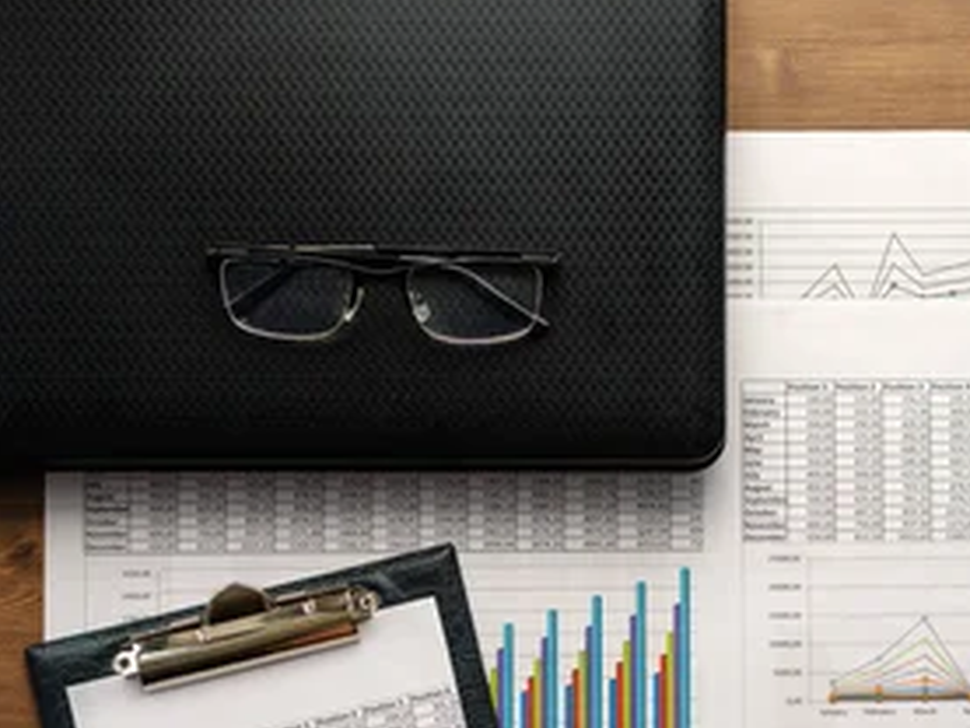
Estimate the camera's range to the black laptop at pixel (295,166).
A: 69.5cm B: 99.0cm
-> B
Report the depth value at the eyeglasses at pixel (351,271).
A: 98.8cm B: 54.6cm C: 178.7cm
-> A
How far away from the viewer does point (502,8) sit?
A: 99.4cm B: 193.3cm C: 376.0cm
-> A
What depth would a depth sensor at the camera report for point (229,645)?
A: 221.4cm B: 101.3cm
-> B
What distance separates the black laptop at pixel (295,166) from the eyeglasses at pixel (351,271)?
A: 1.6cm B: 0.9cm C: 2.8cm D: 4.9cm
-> D
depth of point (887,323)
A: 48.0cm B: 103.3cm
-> B
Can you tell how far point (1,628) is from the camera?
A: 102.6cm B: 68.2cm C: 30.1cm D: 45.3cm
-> A
